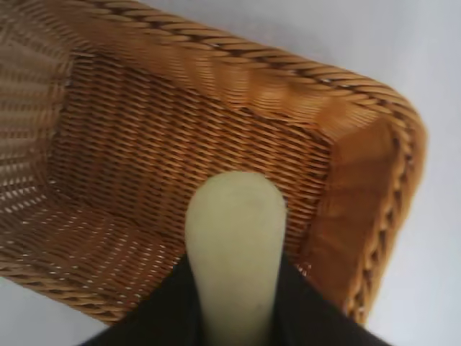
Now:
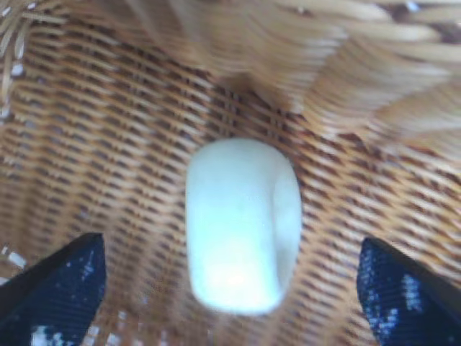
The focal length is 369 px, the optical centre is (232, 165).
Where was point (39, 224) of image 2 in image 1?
[79, 171]
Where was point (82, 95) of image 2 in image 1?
[104, 95]
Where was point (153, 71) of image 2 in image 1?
[140, 80]
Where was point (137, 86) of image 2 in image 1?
[133, 89]
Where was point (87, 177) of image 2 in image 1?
[106, 141]
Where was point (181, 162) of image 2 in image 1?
[158, 130]
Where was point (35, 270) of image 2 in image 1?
on the gripper
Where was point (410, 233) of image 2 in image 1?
[283, 162]
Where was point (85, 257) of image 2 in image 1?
on the gripper
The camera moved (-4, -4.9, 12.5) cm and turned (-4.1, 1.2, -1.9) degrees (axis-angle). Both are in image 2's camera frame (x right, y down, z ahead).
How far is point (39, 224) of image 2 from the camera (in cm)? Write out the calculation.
Same point in image 1: (79, 171)
Lens distortion: small
Corrected for the turn = (79, 171) rotated by (4.1, -1.2, 1.9) degrees = (70, 139)
Disparity in y = 139 - 224 = -85 px
Pixels from centre = 139 - 165 = -26 px
Depth = (focal length * move down - pixels from centre * move ahead) / disparity = (369 * (-4.9) - (-26) * 12.5) / (-85) = (-1808.1 - (-325)) / (-85) = -1483.1 / (-85) = 17.4 cm
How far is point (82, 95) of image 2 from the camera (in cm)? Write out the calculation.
Same point in image 1: (104, 95)
Lens distortion: small
Corrected for the turn = (104, 95) rotated by (4.1, -1.2, 1.9) degrees = (96, 62)
Disparity in y = 62 - 95 = -33 px
Pixels from centre = 62 - 165 = -103 px
Depth = (focal length * move down - pixels from centre * move ahead) / disparity = (369 * (-4.9) - (-103) * 12.5) / (-33) = (-1808.1 - (-1287.5)) / (-33) = -520.6 / (-33) = 15.8 cm
